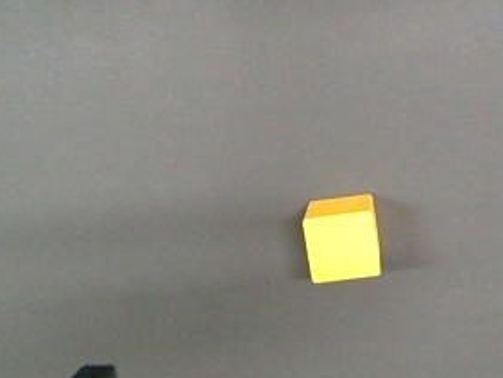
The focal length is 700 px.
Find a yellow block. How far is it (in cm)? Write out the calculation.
Location: (344, 239)
Endpoints: (305, 243), (378, 234)
Size in pixels = √((378 − 305)² + (243 − 234)²) = 74 px
Actual size ≈ 5.2 cm
Distance = focal length × actual size ÷ size in pixels = 700 × 5.2 ÷ 74 = 49.2 cm
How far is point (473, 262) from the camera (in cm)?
55.1
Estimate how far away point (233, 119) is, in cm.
53.5
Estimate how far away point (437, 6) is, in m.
0.517
